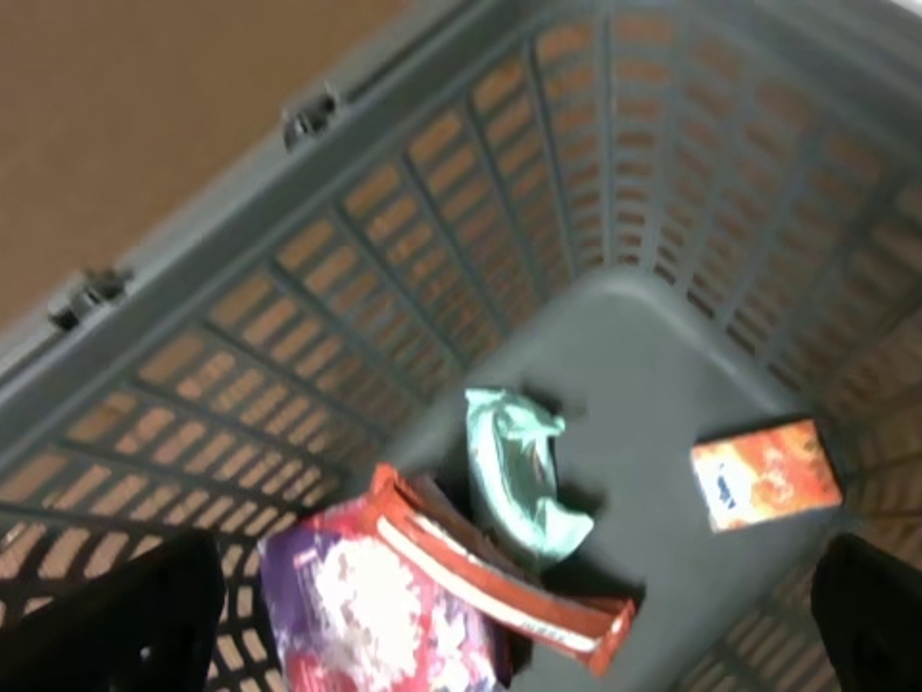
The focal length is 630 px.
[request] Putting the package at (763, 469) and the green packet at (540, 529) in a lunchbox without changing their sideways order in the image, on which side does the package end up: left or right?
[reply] right
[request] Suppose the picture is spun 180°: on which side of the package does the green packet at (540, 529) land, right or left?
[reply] right
